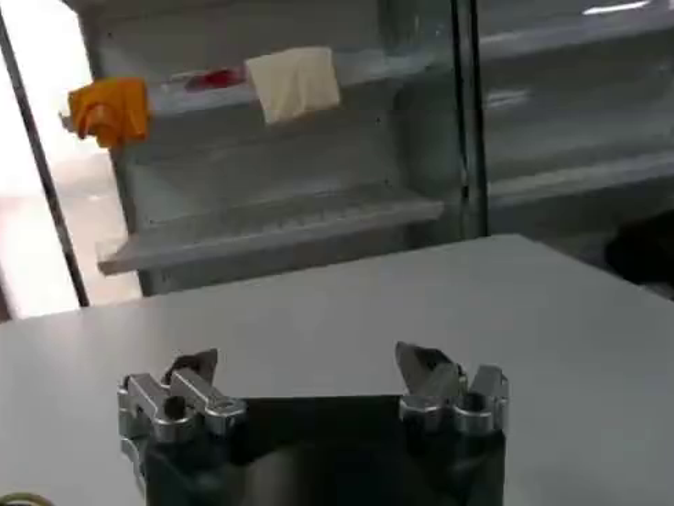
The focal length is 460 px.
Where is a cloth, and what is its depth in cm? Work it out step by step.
Position in the image: (295, 73)
Endpoints: (257, 92), (334, 74)
Span in the image = √((334 − 257)² + (92 − 74)²) = 79 px
Actual span ≈ 19.1 cm
Distance = focal length × actual span / span in the image = 460 × 19.1 / 79 = 111.2 cm
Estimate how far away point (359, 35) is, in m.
1.435
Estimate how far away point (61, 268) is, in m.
1.811
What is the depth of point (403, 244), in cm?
154.7
